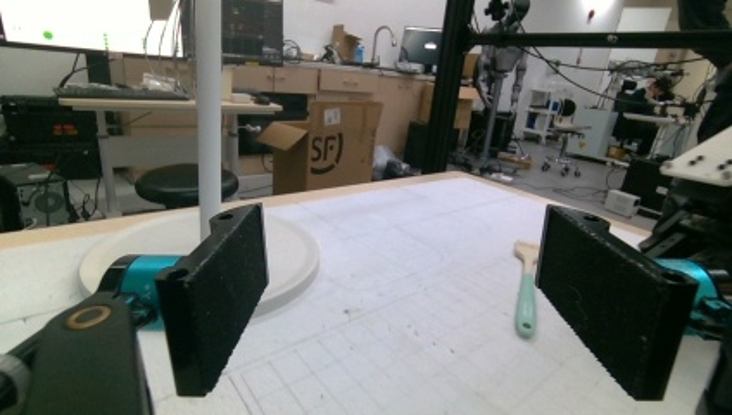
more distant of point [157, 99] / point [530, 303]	Point [157, 99]
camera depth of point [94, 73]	1.51 meters
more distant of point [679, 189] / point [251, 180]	Point [251, 180]
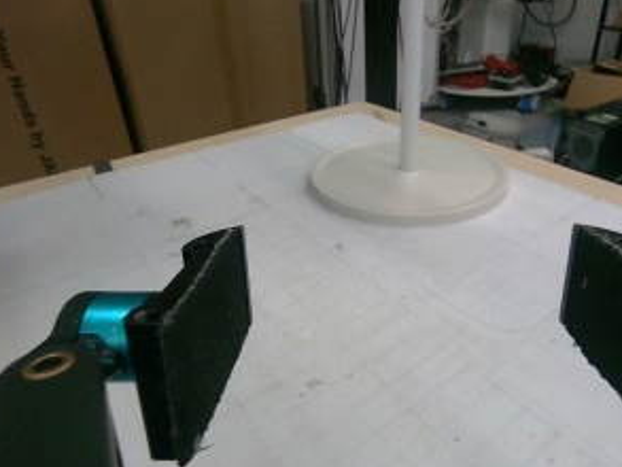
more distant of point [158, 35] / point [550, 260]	Point [158, 35]
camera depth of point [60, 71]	1.64 meters
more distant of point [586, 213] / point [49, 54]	Point [49, 54]
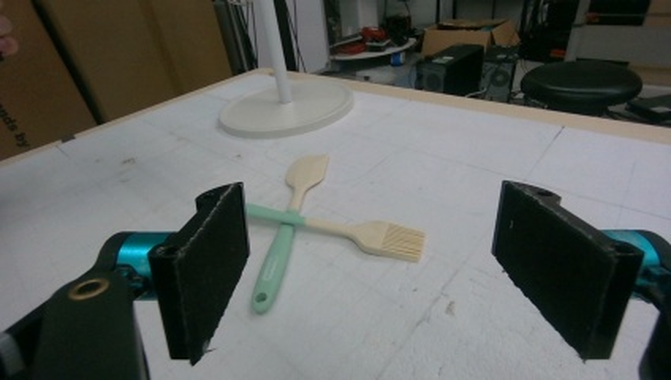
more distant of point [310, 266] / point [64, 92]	Point [64, 92]
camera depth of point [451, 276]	0.23 meters
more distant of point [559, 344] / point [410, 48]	Point [410, 48]
